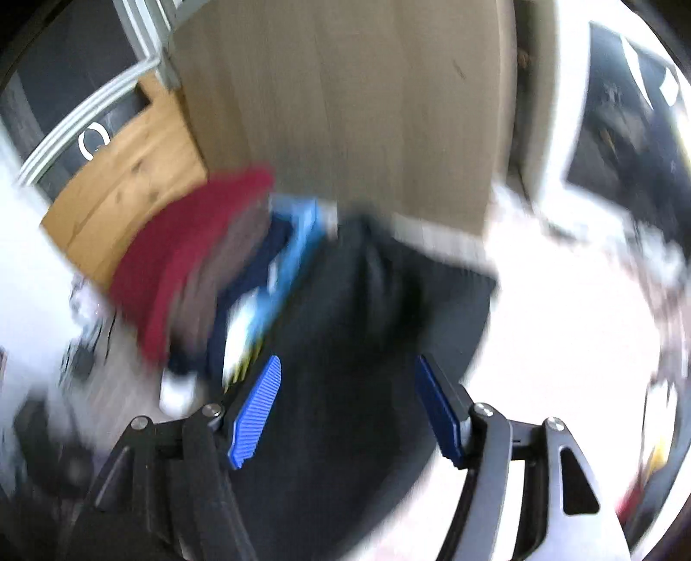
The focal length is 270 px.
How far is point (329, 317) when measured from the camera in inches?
10.91

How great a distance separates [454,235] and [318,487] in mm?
336

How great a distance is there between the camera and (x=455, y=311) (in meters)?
0.252

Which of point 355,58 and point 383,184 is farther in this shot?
point 383,184

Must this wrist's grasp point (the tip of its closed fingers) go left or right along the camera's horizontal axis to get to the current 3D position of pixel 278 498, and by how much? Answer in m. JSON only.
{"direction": "left", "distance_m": 0.064}

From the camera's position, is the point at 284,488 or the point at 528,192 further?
the point at 528,192

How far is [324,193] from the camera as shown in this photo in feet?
1.356

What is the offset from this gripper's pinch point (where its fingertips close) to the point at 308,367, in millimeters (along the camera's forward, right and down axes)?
(126, -38, 44)

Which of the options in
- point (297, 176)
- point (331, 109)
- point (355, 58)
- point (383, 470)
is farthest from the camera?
point (297, 176)

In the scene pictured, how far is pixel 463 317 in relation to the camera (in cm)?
25.1

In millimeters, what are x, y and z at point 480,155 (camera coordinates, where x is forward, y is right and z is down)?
(242, 148, -145)

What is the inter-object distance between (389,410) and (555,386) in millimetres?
191

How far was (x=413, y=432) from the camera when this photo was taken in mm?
199

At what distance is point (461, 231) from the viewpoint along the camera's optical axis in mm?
327

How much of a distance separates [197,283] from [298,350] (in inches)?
4.95

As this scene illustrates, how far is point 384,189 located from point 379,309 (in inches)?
6.95

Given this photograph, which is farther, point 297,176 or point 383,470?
point 297,176

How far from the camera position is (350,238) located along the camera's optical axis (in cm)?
31.6

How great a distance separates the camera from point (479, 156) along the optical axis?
9.58 inches

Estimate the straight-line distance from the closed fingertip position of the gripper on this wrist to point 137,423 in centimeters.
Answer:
10.0

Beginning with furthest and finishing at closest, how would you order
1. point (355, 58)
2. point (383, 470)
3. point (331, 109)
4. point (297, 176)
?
point (297, 176)
point (331, 109)
point (355, 58)
point (383, 470)

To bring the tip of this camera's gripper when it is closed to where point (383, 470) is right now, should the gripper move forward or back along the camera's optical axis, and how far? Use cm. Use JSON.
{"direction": "forward", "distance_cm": 5.8}

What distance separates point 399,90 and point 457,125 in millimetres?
75

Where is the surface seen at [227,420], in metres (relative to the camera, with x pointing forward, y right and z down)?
(0.069, -0.037, 0.042)

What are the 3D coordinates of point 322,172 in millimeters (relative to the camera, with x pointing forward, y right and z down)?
(385, -37, -176)

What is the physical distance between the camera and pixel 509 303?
0.910 ft

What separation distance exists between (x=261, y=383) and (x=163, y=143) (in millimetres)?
574
